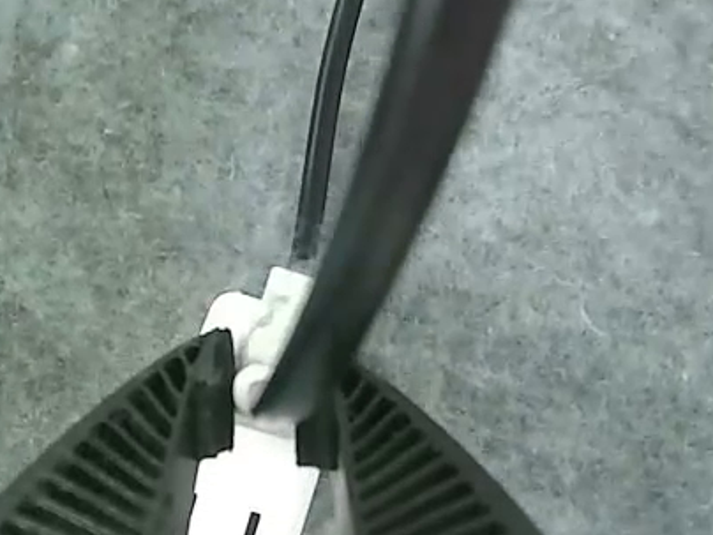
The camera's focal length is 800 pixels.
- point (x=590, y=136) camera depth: 16.2 cm
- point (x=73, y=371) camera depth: 16.4 cm
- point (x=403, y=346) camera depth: 16.3 cm
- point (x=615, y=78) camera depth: 16.2 cm
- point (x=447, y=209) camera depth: 16.3 cm
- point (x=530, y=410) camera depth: 16.3 cm
